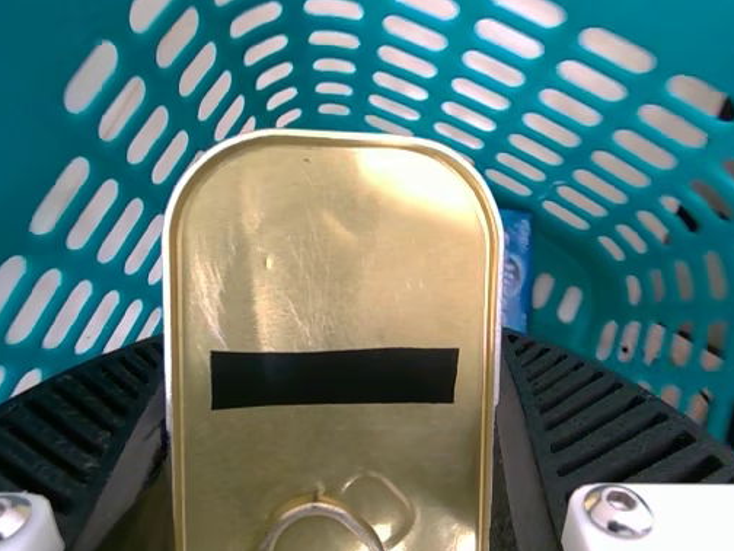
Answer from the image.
(1) If you measured from the camera, would the spot at (147, 305) or the spot at (409, 200) be closer? Reply in plain English.
Solution: For the spot at (147, 305) versus the spot at (409, 200), closer to the camera is the spot at (409, 200).
(2) between the spot at (265, 245) and the spot at (412, 24) which is further from camera
Reply in plain English.
Solution: Looking at the spot at (265, 245) and the spot at (412, 24), the one further back is the spot at (412, 24).
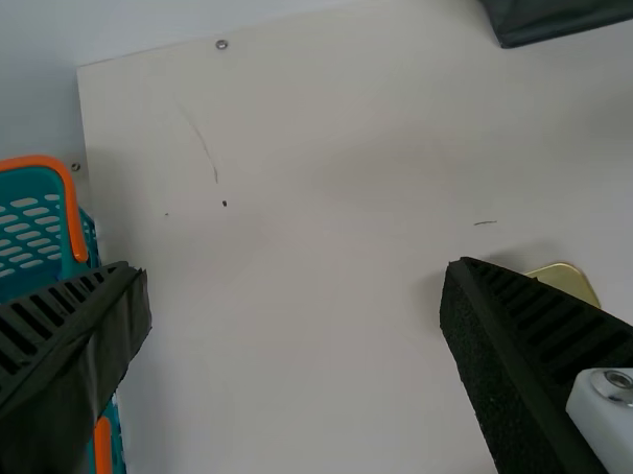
(3) If you measured from the camera, would the spot at (607, 123) or the spot at (623, 312) be closer? Reply in plain English.
Solution: For the spot at (607, 123) versus the spot at (623, 312), closer to the camera is the spot at (623, 312).
(4) between the spot at (24, 447) and the spot at (398, 353) which is further from camera
Reply in plain English.
Solution: Looking at the spot at (24, 447) and the spot at (398, 353), the one further back is the spot at (398, 353).
